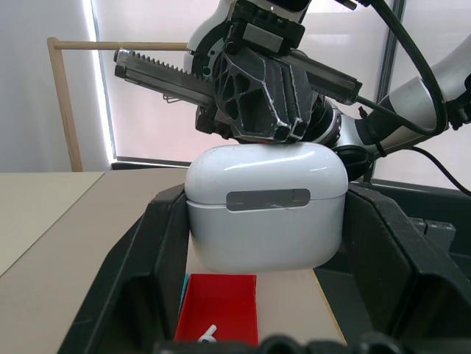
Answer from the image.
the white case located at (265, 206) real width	48 mm
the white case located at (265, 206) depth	88 mm
